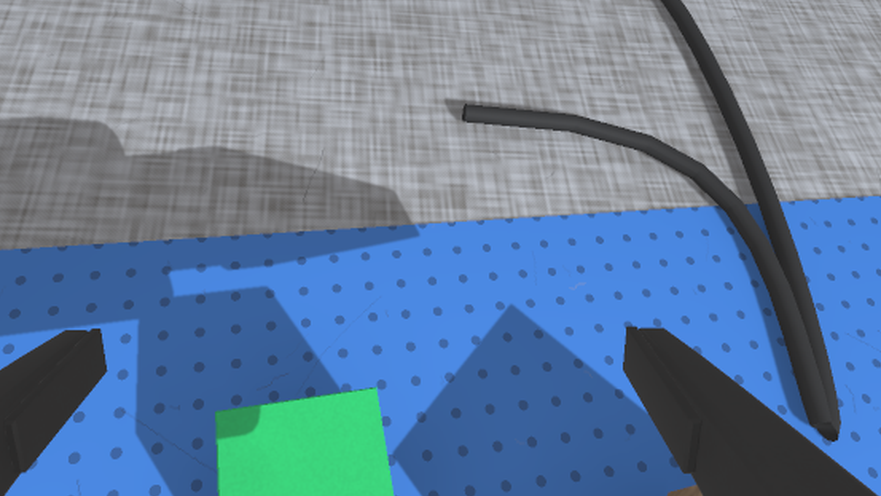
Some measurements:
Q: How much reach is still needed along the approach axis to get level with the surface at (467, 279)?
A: 0.060 m more.
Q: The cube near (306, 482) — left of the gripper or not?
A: Yep.
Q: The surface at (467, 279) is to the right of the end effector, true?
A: Yep.
